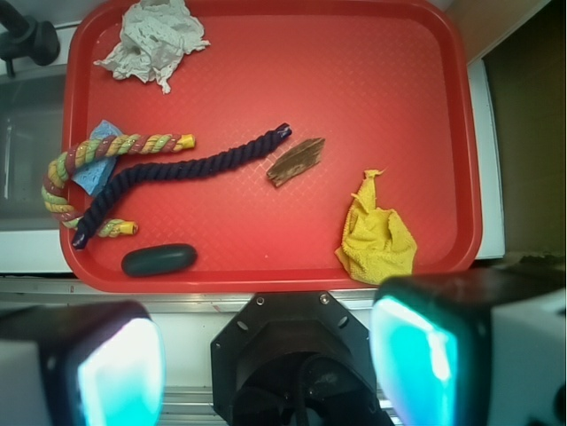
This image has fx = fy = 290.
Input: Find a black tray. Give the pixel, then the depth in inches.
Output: Not in frame
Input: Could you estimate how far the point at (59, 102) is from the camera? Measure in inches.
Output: ~11.6 in
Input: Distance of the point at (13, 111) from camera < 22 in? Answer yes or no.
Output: Yes
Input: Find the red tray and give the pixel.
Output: (390, 98)
